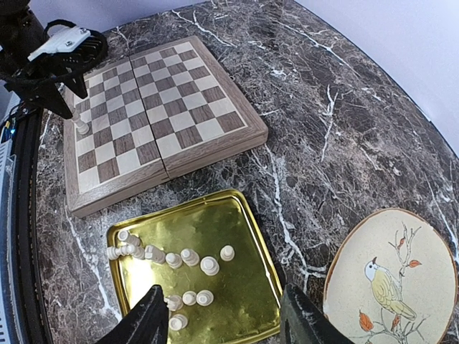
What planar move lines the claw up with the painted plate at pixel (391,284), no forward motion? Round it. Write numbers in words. right twenty centimetres / down thirteen centimetres
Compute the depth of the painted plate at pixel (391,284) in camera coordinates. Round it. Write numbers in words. twenty-two centimetres
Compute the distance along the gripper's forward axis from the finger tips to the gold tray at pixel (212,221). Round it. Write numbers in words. seventeen centimetres
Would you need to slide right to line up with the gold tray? no
